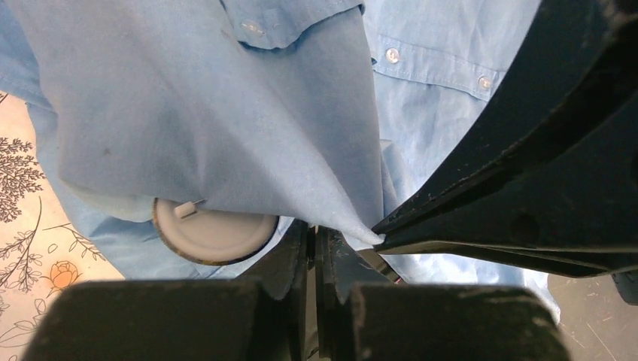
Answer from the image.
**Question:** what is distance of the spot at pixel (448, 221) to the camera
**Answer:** 9.9 cm

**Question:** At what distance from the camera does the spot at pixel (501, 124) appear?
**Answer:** 7.9 cm

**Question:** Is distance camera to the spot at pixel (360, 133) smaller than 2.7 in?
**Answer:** No

